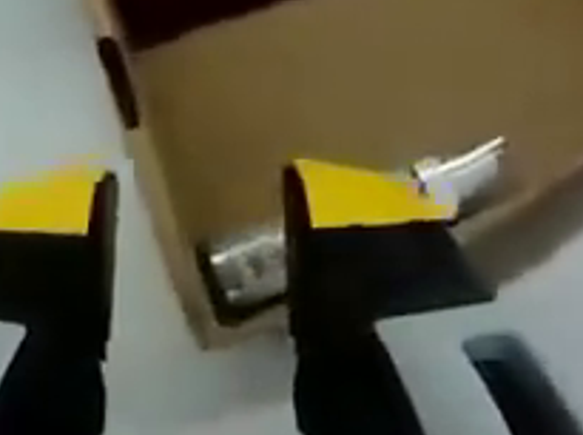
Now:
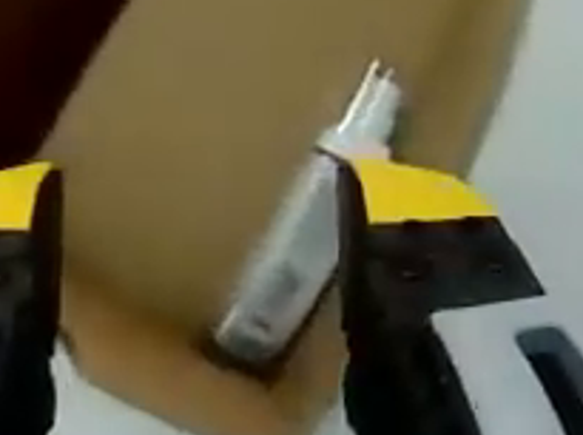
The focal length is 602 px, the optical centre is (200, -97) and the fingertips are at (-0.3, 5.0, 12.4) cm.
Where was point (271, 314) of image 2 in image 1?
[268, 268]
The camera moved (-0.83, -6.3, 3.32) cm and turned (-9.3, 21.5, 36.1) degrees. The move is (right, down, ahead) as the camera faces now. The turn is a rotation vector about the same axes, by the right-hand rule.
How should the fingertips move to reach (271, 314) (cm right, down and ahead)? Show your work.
Same point in image 1: (268, 268)
Lens distortion: too large to triangulate
Depth by eye ≈ 16.4 cm
Right of the camera ≈ 2.3 cm
Down from the camera ≈ 13.6 cm
Offset = (right, down, depth) − fingertips = (2.3, 13.6, 16.4) − (-0.3, 5.0, 12.4) = (2.6, 8.6, 4.0) cm
Would closing now pinch that exact spot? no
